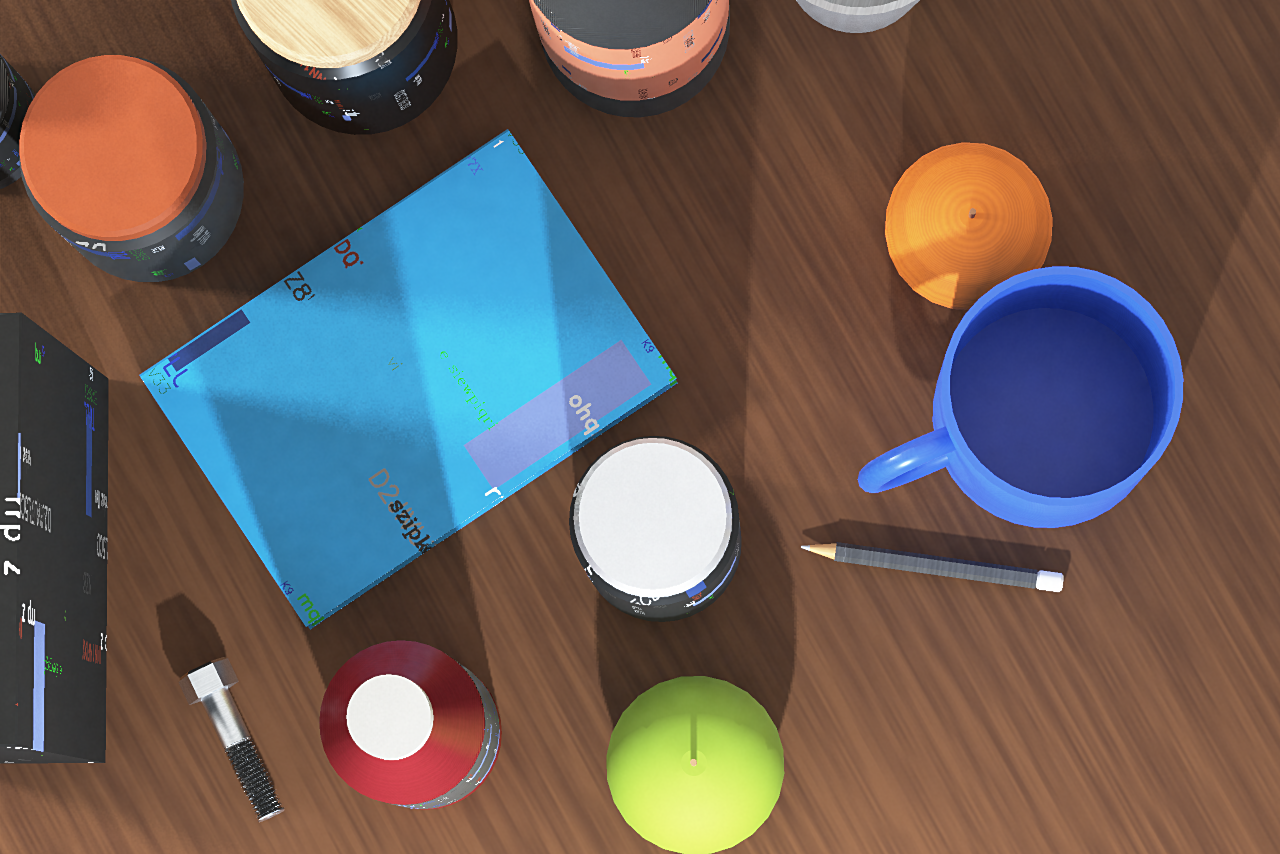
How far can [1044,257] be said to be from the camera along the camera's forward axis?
70.94 inches

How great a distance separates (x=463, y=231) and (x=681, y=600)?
199 mm

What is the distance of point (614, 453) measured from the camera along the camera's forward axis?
1.704 meters

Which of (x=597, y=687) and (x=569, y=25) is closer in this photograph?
(x=569, y=25)

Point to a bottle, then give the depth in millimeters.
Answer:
(410, 726), 1654 millimeters

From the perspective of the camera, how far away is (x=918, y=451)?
174.1 cm

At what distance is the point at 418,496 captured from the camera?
5.970ft

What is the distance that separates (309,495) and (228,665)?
0.074 meters

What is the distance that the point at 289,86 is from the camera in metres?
1.769

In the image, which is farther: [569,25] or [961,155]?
[961,155]

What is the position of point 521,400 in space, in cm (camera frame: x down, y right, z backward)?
(-1.0, -4.6, -182.2)

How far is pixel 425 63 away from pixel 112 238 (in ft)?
0.455

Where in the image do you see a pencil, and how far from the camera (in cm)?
(940, 566), 182.1 cm

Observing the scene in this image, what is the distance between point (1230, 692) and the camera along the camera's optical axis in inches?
71.62

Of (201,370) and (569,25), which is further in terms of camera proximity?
(201,370)

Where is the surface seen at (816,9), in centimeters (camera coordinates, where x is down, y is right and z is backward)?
(-15.9, 6.7, -177.0)

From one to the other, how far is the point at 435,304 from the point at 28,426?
0.231 m

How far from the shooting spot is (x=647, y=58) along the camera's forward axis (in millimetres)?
1723

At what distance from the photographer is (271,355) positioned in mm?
1827
